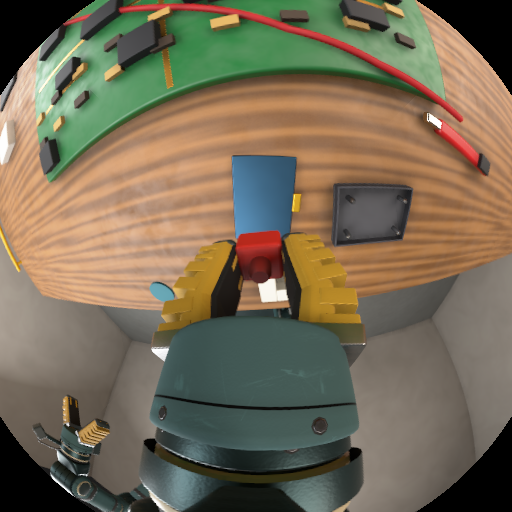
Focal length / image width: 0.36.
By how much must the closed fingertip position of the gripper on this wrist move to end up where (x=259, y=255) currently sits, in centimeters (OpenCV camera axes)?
(-0.1, -0.7, -0.7)

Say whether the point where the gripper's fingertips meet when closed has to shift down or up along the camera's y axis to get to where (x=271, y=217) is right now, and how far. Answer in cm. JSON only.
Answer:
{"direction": "up", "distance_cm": 5.9}

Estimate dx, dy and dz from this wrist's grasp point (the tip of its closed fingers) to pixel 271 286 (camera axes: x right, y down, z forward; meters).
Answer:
(0.022, 0.043, 0.173)

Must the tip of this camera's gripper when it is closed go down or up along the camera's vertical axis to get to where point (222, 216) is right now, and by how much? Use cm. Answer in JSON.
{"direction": "up", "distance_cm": 6.2}

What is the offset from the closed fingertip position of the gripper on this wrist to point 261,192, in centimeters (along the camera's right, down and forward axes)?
(0.4, -8.8, 10.6)

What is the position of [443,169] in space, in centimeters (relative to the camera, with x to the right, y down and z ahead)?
(32.0, -14.8, 16.4)

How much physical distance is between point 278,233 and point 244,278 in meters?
0.038

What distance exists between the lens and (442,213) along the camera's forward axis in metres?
0.210

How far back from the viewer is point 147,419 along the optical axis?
50.92 inches

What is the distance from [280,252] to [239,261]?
2.7 centimetres

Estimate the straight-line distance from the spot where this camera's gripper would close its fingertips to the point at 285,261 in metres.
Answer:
0.027

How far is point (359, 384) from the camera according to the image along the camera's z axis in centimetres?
144.1

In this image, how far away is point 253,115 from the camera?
169mm

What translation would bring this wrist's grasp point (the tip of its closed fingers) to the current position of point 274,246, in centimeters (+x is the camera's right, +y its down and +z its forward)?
(0.8, -1.2, -1.0)

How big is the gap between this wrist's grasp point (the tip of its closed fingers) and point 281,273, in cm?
1.5

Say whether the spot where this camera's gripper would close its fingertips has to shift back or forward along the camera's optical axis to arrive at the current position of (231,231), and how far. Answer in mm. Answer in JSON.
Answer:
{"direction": "forward", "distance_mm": 146}

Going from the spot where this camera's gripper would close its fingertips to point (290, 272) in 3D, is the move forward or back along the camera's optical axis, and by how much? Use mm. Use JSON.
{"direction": "back", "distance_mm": 31}

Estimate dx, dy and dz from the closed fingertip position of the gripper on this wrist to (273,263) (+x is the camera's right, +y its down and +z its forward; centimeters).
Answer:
(0.8, -0.2, -0.3)

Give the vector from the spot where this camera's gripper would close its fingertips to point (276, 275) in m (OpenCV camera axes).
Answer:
(0.010, 0.007, 0.002)

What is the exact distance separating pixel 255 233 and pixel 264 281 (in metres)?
0.033
